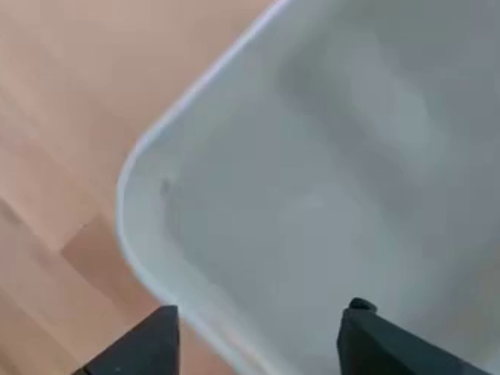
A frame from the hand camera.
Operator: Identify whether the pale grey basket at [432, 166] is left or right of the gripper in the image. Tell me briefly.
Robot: Confirmed: right.
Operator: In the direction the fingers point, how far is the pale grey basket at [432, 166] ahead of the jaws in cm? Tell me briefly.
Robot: About 24.8 cm.
